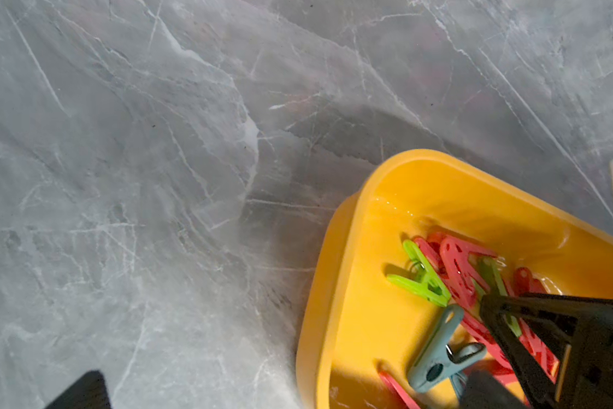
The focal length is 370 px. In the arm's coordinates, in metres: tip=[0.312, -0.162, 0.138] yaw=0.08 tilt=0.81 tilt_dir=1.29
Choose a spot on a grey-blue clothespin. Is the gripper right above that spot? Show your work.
Grey-blue clothespin: at (435, 365)
Where the gripper would land: (217, 336)
Offset right in the image ~ 0.139 m
Offset up in the image ~ -0.020 m
Image right, in the arm's axes = (cos(yaw), sin(yaw)) = (cos(0.08), sin(0.08)) = (0.997, 0.080)
Image up, in the arm's axes = (-sin(yaw), cos(yaw)) = (-0.080, 0.997)
Move = offset right * image right + offset up * image up = 0.139 * (0.997, 0.080) + (-0.020) * (-0.080, 0.997) = (0.140, -0.009) m
Goal = tip + move = (0.312, -0.162) + (0.140, -0.009) = (0.452, -0.171) m
Distance to move = sqrt(0.140**2 + (-0.009)**2) = 0.140 m
Lined up (within 0.02 m)? 0.140 >= 0.02, so no
